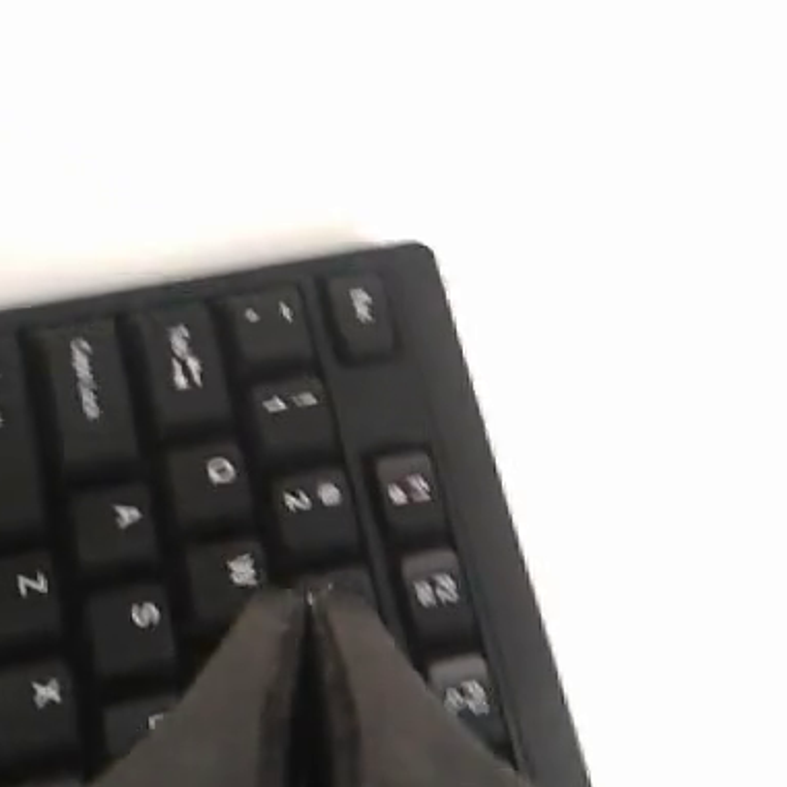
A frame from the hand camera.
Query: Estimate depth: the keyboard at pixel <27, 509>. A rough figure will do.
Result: About 189 millimetres.
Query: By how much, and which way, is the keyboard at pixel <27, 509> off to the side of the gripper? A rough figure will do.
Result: Left 50 millimetres.
